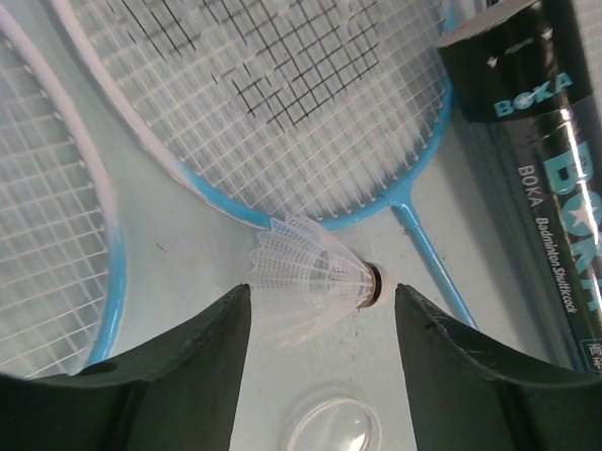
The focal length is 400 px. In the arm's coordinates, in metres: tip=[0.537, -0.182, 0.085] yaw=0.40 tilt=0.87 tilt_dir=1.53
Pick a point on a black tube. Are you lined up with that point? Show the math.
Black tube: pixel (551, 172)
Where the gripper would land if lowered vertically: (273, 269)
Offset right in the picture ≈ 0.143 m
Offset up in the picture ≈ 0.048 m
Picture right, in the arm's axes = (cos(yaw), sin(yaw)) = (cos(0.40), sin(0.40)) = (0.921, 0.389)
Picture up, in the arm's axes = (-sin(yaw), cos(yaw)) = (-0.389, 0.921)
Move = offset right * picture right + offset up * picture up = 0.143 * (0.921, 0.389) + 0.048 * (-0.389, 0.921) = (0.113, 0.100) m
Target = tip + move = (0.537, -0.182) + (0.113, 0.100) = (0.650, -0.082) m
Length of the move = sqrt(0.113^2 + 0.100^2) = 0.151 m
Lined up (within 0.02 m)? 0.151 >= 0.02, so no
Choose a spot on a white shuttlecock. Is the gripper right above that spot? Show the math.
White shuttlecock: pixel (310, 275)
Where the gripper would land if lowered vertically: (273, 269)
Offset right in the picture ≈ 0.014 m
Offset up in the picture ≈ -0.002 m
Picture right, in the arm's axes = (cos(yaw), sin(yaw)) = (cos(0.40), sin(0.40)) = (0.921, 0.389)
Picture up, in the arm's axes = (-sin(yaw), cos(yaw)) = (-0.389, 0.921)
Move = offset right * picture right + offset up * picture up = 0.014 * (0.921, 0.389) + (-0.002) * (-0.389, 0.921) = (0.014, 0.004) m
Target = tip + move = (0.537, -0.182) + (0.014, 0.004) = (0.551, -0.178) m
Length of the move = sqrt(0.014^2 + 0.004^2) = 0.015 m
Lined up (within 0.02 m)? 0.015 < 0.02, so yes
